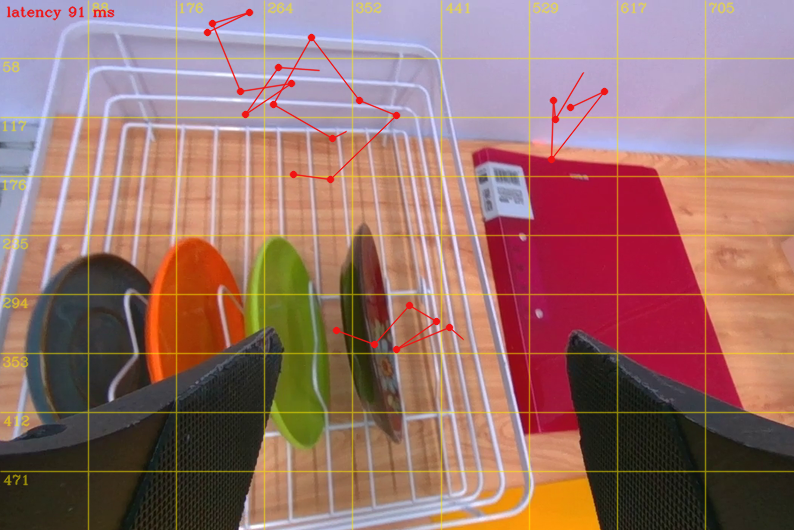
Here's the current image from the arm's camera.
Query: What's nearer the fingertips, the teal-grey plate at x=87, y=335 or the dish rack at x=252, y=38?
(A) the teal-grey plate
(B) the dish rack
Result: A
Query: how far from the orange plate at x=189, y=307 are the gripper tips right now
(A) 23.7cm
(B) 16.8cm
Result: A
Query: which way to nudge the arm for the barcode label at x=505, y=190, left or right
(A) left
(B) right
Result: B
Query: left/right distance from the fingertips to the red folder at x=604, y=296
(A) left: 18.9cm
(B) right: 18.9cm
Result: B
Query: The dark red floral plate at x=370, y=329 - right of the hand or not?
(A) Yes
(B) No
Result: B
